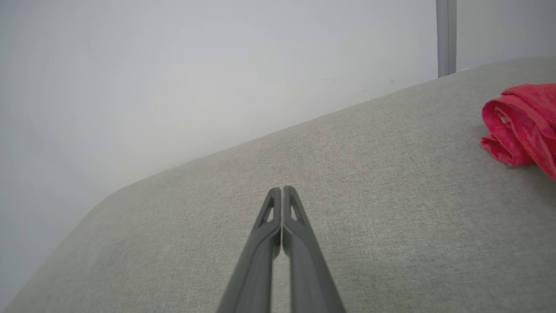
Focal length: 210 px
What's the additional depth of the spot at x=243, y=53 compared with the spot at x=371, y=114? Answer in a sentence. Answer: Relative to the spot at x=371, y=114, the spot at x=243, y=53 is further back by 18.1 cm.
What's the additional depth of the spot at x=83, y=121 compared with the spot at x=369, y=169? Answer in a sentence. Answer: Relative to the spot at x=369, y=169, the spot at x=83, y=121 is further back by 35.9 cm.
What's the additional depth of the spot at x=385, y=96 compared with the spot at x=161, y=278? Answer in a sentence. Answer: Relative to the spot at x=161, y=278, the spot at x=385, y=96 is further back by 12.1 cm.
